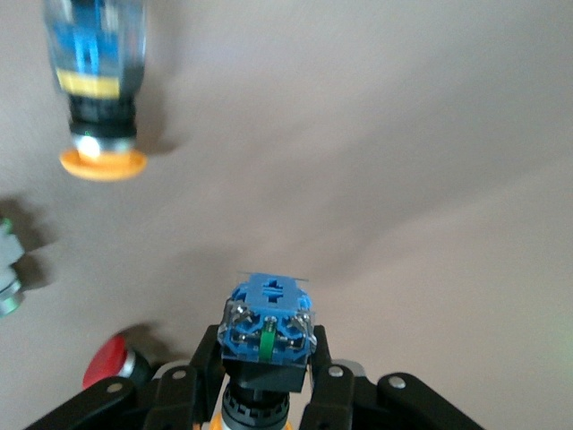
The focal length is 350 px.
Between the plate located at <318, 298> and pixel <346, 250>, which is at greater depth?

I can't answer that: there isn't a plate in the photo.

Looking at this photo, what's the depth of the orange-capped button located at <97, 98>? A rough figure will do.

Roughly 14cm.

